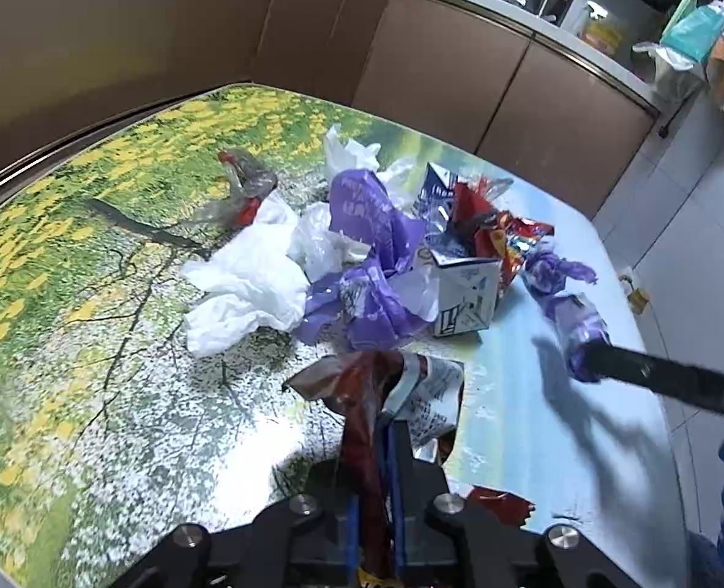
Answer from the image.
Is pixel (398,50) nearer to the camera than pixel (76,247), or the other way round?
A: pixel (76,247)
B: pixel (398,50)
A
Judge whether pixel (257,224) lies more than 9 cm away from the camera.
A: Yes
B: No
A
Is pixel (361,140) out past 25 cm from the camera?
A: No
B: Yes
B
